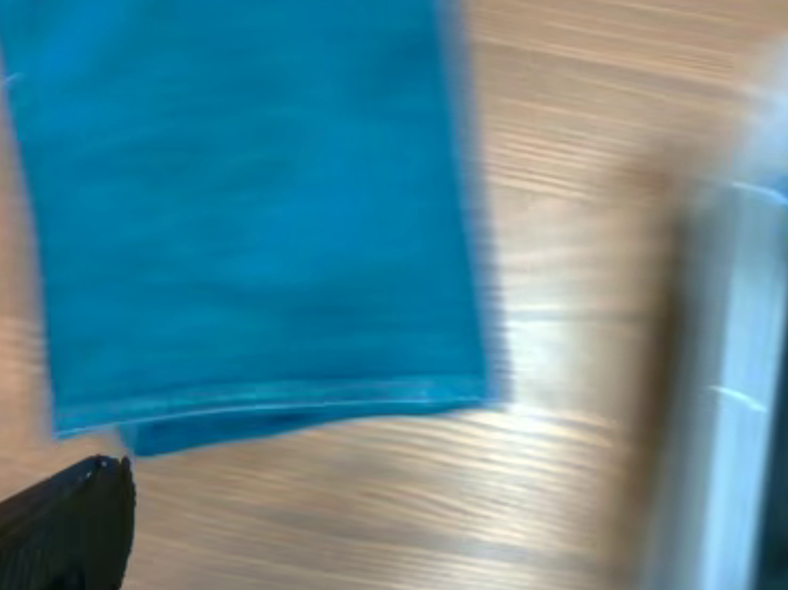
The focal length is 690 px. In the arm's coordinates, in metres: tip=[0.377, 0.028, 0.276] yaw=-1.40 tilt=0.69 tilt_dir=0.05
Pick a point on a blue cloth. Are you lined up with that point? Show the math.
Blue cloth: at (231, 52)
Where the gripper would land, going straight down: (407, 434)
Offset right in the picture ≈ -0.094 m
Offset up in the picture ≈ 0.185 m
Picture right, in the arm's axes = (cos(yaw), sin(yaw)) = (cos(-1.40), sin(-1.40)) = (0.170, -0.985)
Picture up, in the arm's axes = (-sin(yaw), cos(yaw)) = (0.985, 0.170)
Move = offset right · picture right + offset up · picture up = -0.094 · (0.170, -0.985) + 0.185 · (0.985, 0.170) = (0.166, 0.124) m
New position = tip + move = (0.377, 0.028) + (0.166, 0.124) = (0.543, 0.152) m
Distance to move = √(0.166² + 0.124²) = 0.207 m
Lined up (within 0.02 m)? 0.207 ≥ 0.02, so no
